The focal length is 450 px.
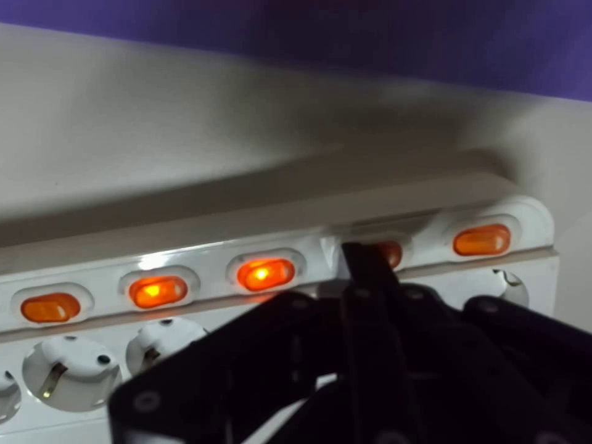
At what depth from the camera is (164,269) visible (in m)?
0.166

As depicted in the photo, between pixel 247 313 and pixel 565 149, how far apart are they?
0.170 metres

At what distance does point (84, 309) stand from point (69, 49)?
0.099 m

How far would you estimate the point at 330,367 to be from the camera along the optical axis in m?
0.126

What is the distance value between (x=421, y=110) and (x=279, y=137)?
6.1cm

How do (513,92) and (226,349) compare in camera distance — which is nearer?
(226,349)

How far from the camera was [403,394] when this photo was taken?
8.0 centimetres

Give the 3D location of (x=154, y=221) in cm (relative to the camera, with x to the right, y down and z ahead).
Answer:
(-6.3, 0.0, 19.9)

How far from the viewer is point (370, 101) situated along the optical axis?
189 millimetres

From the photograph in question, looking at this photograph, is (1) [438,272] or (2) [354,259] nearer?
(2) [354,259]

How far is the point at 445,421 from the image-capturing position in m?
0.085

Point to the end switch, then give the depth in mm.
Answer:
[482, 239], 176 mm

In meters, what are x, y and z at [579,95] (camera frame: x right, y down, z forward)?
(0.120, -0.054, 0.196)

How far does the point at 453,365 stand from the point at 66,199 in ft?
0.549

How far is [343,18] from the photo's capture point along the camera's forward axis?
0.175m

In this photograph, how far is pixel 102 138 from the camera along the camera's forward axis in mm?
183

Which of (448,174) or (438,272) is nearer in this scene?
(438,272)

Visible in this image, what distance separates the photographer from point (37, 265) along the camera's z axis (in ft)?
0.541
